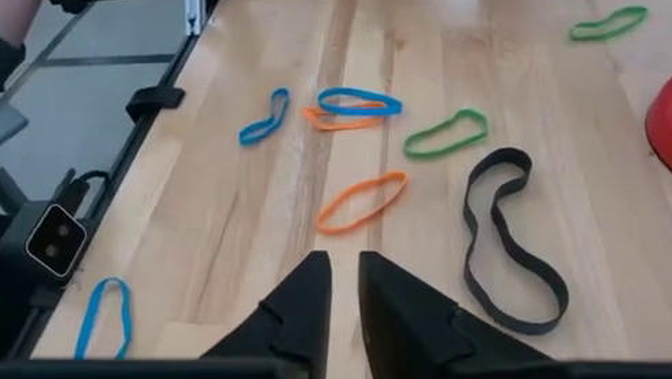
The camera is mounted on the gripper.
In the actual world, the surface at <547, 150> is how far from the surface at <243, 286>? ~0.247 m.
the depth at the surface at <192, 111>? ~0.427 m.
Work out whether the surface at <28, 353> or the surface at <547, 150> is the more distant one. The surface at <547, 150>.
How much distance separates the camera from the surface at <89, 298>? ~0.306 m.
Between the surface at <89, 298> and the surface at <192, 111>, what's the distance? ~0.200 m.
